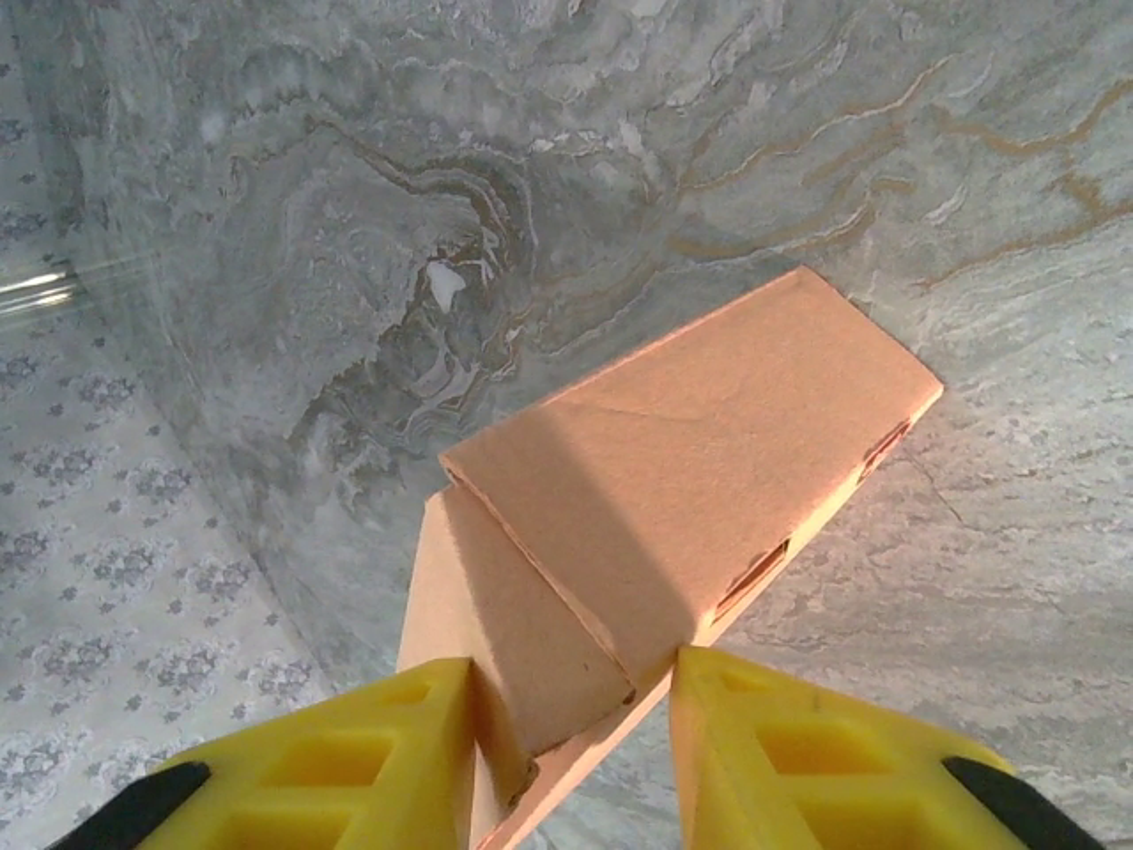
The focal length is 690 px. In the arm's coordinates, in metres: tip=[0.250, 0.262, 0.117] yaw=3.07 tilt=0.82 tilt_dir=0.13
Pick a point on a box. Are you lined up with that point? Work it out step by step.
Box: pixel (691, 461)
Spot straight below the gripper: (576, 687)
Error right in the picture: about -0.007 m (as if seen from straight overhead; perspective puts the point's pixel right of the landing spot)
Error up in the picture: about 0.017 m
Picture right, in the arm's axes = (cos(yaw), sin(yaw)) = (cos(3.07), sin(3.07)) = (-0.997, 0.072)
Picture up, in the arm's axes = (-sin(yaw), cos(yaw)) = (-0.072, -0.997)
Move = error right * picture right + error up * picture up = -0.007 * (-0.997, 0.072) + 0.017 * (-0.072, -0.997) = (0.006, -0.017) m
Target = tip + move = (0.250, 0.262) + (0.006, -0.017) = (0.256, 0.245) m
Distance to move = sqrt(0.006^2 + (-0.017)^2) = 0.018 m
Lined up (within 0.02 m)? 0.018 < 0.02, so yes
